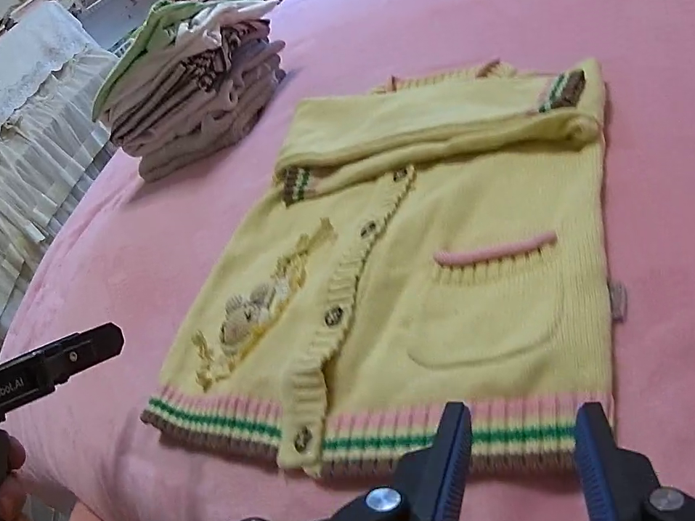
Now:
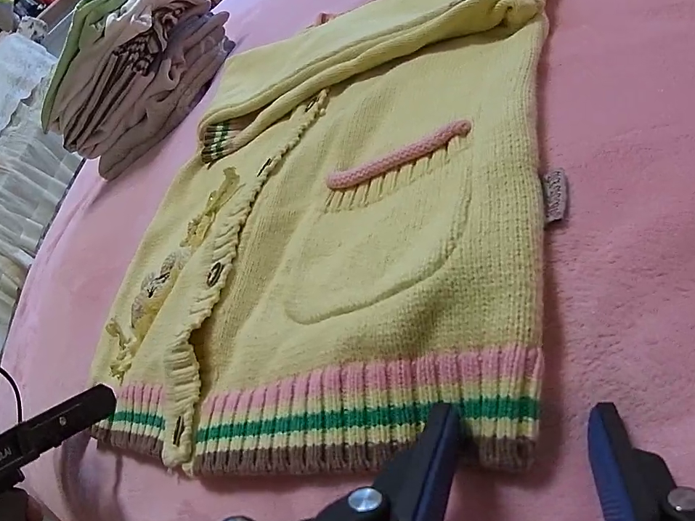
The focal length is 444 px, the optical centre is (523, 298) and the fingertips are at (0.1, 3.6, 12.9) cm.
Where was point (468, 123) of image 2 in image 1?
[556, 235]
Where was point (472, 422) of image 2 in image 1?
[567, 442]
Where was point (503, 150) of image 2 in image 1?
[585, 264]
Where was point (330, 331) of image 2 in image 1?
[460, 377]
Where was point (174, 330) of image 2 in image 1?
[292, 356]
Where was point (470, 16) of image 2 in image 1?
[545, 128]
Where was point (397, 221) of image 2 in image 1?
[507, 303]
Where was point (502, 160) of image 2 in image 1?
[585, 272]
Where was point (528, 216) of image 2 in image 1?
[604, 314]
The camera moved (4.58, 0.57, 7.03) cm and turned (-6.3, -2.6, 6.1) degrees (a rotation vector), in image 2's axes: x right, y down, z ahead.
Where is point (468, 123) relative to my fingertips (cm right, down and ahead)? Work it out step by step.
Same point in image 1: (556, 235)
Lens distortion: small
Without the rotation = (556, 235) rotated by (6.3, 2.6, -6.1) degrees = (568, 180)
Parallax in x = 568 - 468 = 100 px
Pixels from centre = 568 - 523 = 45 px
Depth = (focal length · move right - pixels from centre · move ahead) / parallax = (444 · 4.58 - 45 · 7.03) / 100 = (2033.52 - 316.35) / 100 = 1717.17 / 100 = 17.2 cm
Right of the camera ≈ -2.2 cm
Down from the camera ≈ -7.1 cm
Offset = (right, down, depth) - fingertips = (-2.2, -7.1, 17.2) - (0.1, 3.6, 12.9) = (-2.3, -10.7, 4.3) cm
Would closing now pinch that exact spot? no
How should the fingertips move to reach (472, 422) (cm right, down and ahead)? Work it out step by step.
Same point in image 1: (567, 442)
Lens distortion: small
Without the rotation = (567, 442) rotated by (6.3, 2.6, -6.1) degrees = (598, 384)
Parallax in x = 598 - 472 = 126 px
Pixels from centre = 598 - 523 = 75 px
Depth = (focal length · move right - pixels from centre · move ahead) / parallax = (444 · 4.58 - 75 · 7.03) / 126 = (2033.52 - 527.25) / 126 = 1506.27 / 126 = 12.0 cm
Right of the camera = (x - centre x) · depth / focal length = (472 - 523) · 12.0 / 444 = -1.4 cm
Down from the camera = (y - centre y) · depth / focal length = (422 - 298) · 12.0 / 444 = 3.4 cm
Offset = (right, down, depth) - fingertips = (-1.4, 3.4, 12.0) - (0.1, 3.6, 12.9) = (-1.5, -0.2, -0.9) cm
Would closing now pinch that exact spot? yes
